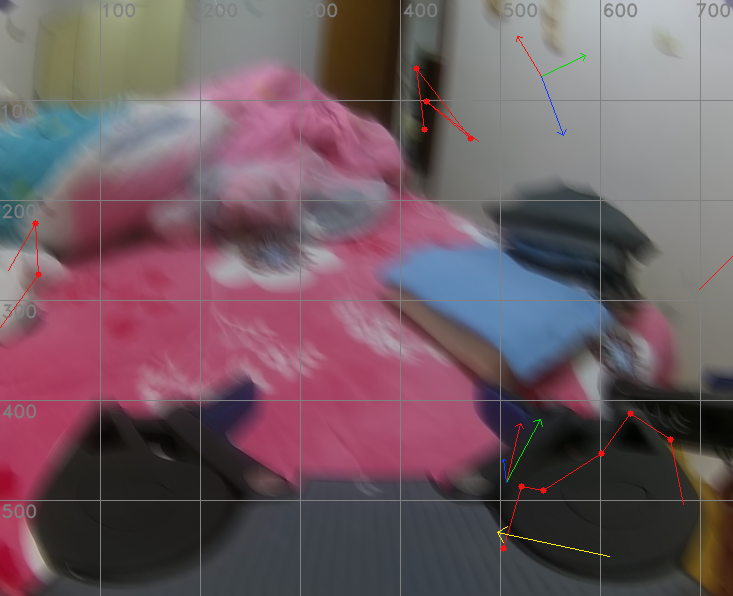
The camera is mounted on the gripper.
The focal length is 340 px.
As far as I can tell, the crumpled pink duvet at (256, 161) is 631mm from the camera.
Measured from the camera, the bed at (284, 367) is 362mm away.
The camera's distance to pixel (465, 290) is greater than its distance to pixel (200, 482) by 351mm.
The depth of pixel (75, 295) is 447mm.
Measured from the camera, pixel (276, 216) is 638mm away.
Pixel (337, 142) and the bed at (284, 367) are 865mm apart.
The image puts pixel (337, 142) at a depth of 1008mm.
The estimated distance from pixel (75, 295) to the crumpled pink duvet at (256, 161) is 444mm.
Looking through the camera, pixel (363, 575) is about 38mm away.
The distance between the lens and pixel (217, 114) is 673mm.
